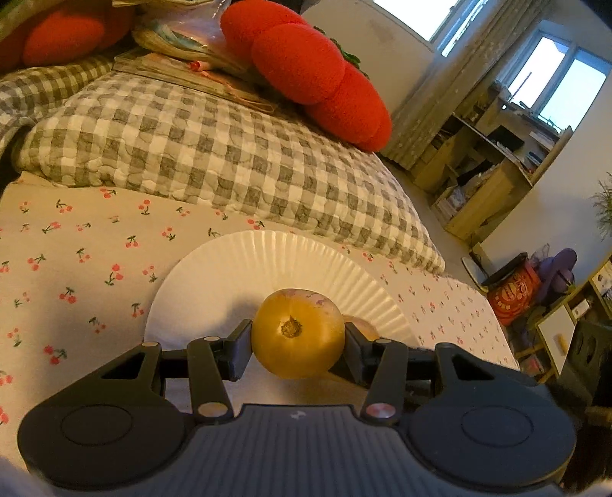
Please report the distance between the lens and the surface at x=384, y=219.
0.358 metres.
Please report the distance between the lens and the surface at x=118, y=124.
0.202 metres.
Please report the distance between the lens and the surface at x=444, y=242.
1.625 metres.
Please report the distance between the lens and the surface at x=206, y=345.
0.098 metres.
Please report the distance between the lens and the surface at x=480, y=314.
0.444 metres.
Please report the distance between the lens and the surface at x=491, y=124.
1.844 metres.
